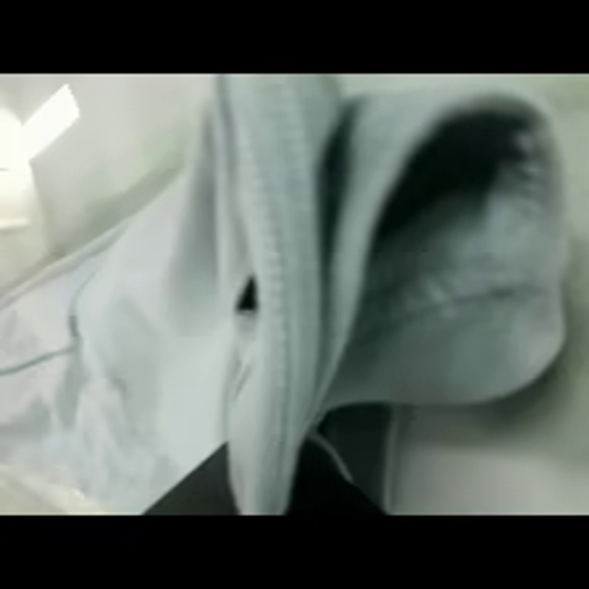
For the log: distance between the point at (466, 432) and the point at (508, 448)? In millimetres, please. Around 12 millimetres.
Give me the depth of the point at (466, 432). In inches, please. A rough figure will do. Around 7 inches.
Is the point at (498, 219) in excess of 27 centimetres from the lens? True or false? False.
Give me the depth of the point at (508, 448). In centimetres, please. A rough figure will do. Around 16 centimetres.
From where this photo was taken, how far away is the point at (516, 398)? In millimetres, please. Around 154 millimetres.
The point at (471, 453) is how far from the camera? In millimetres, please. Around 165 millimetres.
